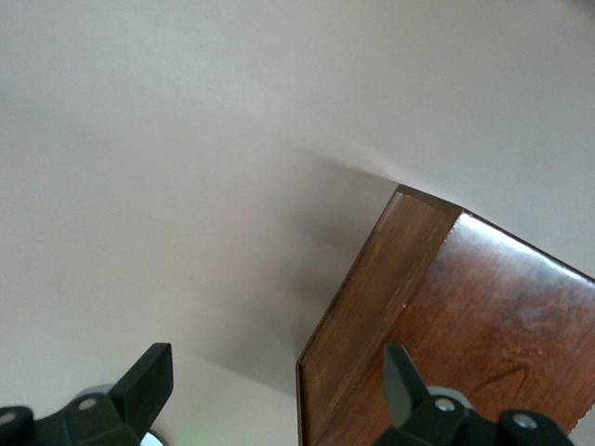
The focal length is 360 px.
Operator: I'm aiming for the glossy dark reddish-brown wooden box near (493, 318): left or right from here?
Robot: Confirmed: right.
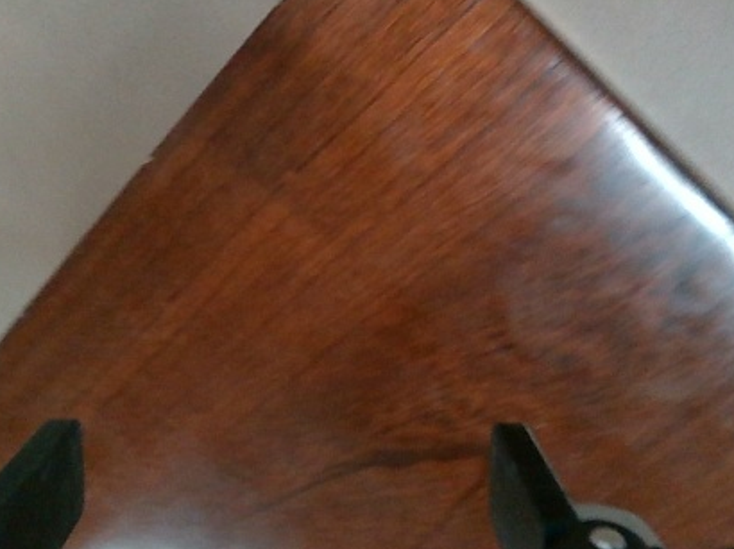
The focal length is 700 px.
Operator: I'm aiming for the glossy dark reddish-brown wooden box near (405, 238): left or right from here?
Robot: Confirmed: right.
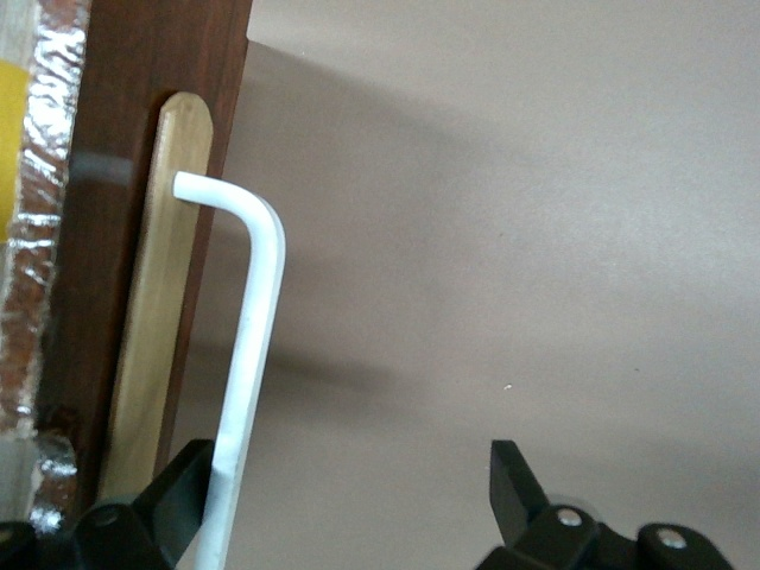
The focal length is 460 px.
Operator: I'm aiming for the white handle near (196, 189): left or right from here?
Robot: Confirmed: left.
